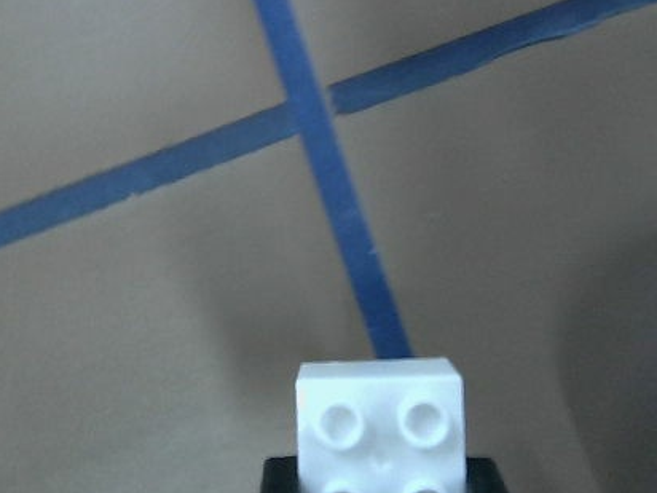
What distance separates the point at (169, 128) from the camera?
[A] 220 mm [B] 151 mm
[A]

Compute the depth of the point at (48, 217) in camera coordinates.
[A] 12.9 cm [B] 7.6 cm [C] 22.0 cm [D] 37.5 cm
[C]

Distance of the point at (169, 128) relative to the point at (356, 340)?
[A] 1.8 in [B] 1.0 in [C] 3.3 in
[C]

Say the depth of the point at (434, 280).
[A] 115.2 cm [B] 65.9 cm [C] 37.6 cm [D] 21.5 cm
[D]

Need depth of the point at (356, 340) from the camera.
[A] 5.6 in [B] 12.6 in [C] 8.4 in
[C]

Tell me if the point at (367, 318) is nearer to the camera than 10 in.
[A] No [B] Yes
[B]

